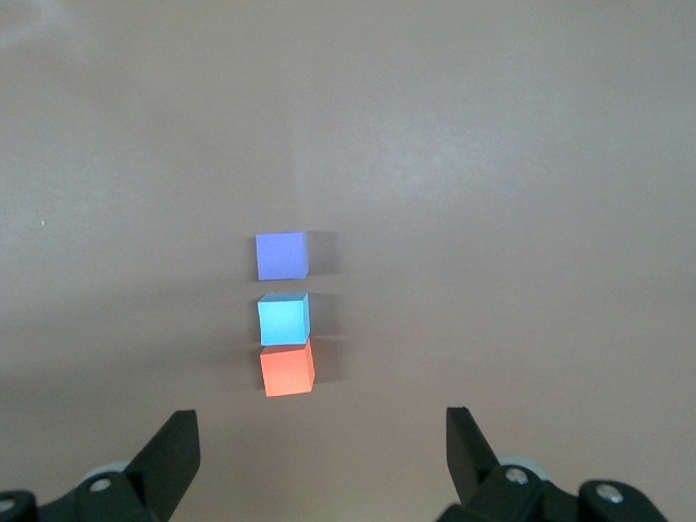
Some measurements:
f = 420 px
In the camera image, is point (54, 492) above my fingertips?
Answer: No.
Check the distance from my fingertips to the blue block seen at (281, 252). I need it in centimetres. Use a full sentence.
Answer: The distance separating the blue block seen at (281, 252) from the fingertips is 39.6 centimetres.
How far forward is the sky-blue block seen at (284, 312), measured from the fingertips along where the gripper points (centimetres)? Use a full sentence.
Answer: Only counting the approach direction, the sky-blue block seen at (284, 312) is forward of the fingertip plane by 38.9 centimetres.
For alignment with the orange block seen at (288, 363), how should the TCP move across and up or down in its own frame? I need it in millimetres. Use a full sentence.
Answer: In the gripper frame, pointing the fingers straight at the orange block seen at (288, 363) calls for a shift of 69 millimetres to the left and 122 millimetres down.
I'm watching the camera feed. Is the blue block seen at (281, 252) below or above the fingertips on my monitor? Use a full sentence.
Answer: The blue block seen at (281, 252) appears above the fingertips in the picture.
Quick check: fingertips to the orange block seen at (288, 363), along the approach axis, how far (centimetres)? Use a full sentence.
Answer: The approach-axis offset between the TCP and the orange block seen at (288, 363) is 39.0 centimetres.
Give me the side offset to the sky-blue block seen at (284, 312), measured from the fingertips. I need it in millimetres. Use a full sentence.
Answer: The lateral move that lines the hand up with the sky-blue block seen at (284, 312) is 73 millimetres to the left.
